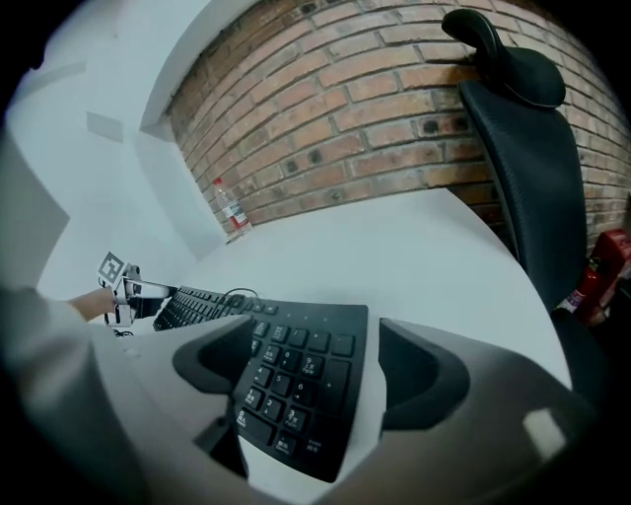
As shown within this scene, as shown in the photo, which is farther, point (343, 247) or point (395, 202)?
point (395, 202)

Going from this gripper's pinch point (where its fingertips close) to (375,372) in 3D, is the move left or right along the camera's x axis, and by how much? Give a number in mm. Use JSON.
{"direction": "right", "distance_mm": 54}

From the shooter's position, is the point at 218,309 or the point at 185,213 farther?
the point at 185,213

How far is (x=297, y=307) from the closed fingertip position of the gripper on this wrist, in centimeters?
4.0

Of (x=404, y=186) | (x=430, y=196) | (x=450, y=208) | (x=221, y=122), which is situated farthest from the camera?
(x=221, y=122)

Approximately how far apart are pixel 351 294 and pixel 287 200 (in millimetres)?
390

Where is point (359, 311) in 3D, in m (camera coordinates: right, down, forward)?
(0.039, 0.054, 0.120)

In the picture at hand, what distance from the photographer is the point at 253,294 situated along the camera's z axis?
23.1 cm

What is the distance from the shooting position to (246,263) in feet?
1.090

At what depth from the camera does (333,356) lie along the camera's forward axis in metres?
0.103

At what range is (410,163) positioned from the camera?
0.289 meters

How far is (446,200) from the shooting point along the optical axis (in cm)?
23.7

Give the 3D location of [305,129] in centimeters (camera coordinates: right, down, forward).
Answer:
(-2.3, -30.0, 32.3)

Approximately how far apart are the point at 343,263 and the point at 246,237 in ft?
1.358

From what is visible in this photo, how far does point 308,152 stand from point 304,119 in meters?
0.085

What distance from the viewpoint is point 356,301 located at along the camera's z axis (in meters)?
0.154

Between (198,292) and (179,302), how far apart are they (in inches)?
2.01

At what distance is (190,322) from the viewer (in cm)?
14.3

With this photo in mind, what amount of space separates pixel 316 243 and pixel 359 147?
0.831ft

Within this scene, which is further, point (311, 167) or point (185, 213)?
point (185, 213)

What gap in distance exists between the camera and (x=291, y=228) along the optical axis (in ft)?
1.332

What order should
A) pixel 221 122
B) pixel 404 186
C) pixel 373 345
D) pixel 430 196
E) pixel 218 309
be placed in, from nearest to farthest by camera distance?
1. pixel 373 345
2. pixel 218 309
3. pixel 430 196
4. pixel 404 186
5. pixel 221 122

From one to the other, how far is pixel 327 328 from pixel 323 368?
0.034 meters

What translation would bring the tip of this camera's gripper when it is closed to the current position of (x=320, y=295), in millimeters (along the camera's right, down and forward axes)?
(15, 6, 73)

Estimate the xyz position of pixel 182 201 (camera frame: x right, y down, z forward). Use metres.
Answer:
(-0.591, -0.207, 0.531)

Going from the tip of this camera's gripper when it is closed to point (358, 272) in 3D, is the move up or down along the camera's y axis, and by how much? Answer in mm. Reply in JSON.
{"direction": "up", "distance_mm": 21}

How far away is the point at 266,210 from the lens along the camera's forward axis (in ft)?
1.714
